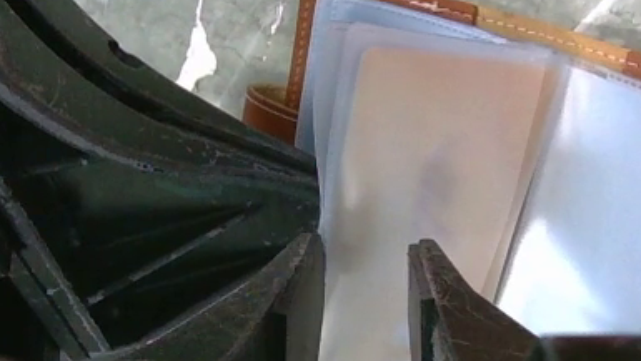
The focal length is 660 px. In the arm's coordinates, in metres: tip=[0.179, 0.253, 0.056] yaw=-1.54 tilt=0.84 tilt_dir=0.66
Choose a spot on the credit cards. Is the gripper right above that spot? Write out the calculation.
Credit cards: at (432, 167)
Where the gripper would land: (392, 237)
Error right in the picture ≈ 0.004 m
Error up in the picture ≈ 0.016 m
Picture right, in the arm's axes = (cos(yaw), sin(yaw)) = (cos(-1.54), sin(-1.54)) = (0.031, -1.000)
Picture up, in the arm's axes = (-sin(yaw), cos(yaw)) = (1.000, 0.031)
Move = error right * picture right + error up * picture up = 0.004 * (0.031, -1.000) + 0.016 * (1.000, 0.031) = (0.016, -0.004) m
Target = tip + move = (0.179, 0.253) + (0.016, -0.004) = (0.195, 0.249) m
Length of the move = sqrt(0.016^2 + (-0.004)^2) = 0.016 m
Lined up (within 0.02 m)? 0.016 < 0.02, so yes
